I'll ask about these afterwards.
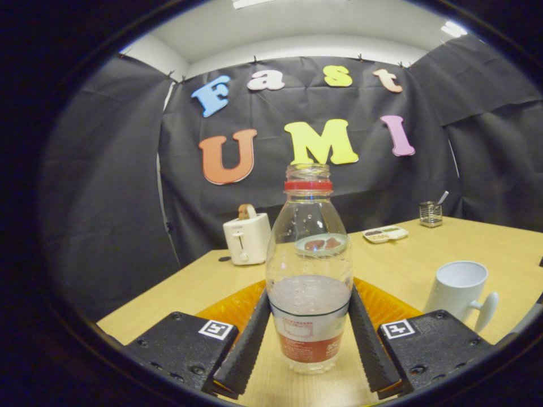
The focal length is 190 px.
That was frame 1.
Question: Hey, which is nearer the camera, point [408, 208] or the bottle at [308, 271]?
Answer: The bottle at [308, 271] is in front.

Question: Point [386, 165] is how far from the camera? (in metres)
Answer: Roughly 0.794 metres from the viewpoint.

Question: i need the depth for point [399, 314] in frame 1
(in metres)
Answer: Close to 0.066 metres.

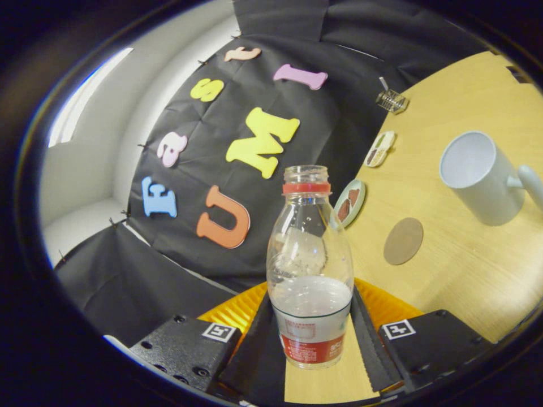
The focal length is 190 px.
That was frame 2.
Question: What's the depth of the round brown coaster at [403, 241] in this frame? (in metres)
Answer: The round brown coaster at [403, 241] sits about 0.235 metres away.

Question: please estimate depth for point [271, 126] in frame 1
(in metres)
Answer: I'd estimate 0.896 metres.

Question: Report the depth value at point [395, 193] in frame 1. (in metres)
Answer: Its depth is about 0.784 metres.

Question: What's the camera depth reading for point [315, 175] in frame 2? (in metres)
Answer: 0.099 metres.

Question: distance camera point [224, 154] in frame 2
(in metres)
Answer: Roughly 0.925 metres from the viewpoint.

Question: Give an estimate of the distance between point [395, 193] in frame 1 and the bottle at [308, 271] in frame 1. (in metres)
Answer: About 0.920 metres.

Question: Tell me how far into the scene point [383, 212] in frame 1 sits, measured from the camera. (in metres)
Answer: Around 0.786 metres.

